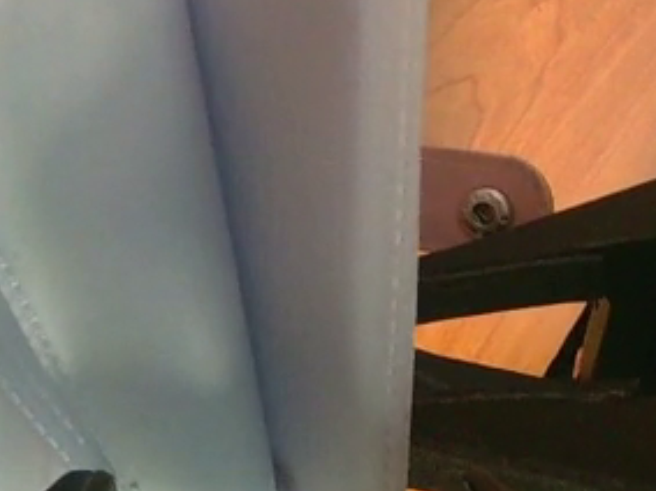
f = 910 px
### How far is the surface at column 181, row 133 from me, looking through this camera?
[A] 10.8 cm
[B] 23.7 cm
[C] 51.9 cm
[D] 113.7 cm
A

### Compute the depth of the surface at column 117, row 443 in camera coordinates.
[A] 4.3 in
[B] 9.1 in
A

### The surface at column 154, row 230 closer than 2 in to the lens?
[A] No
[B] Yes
A

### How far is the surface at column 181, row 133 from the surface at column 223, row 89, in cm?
0.7 cm

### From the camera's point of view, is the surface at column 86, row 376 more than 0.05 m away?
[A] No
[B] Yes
B

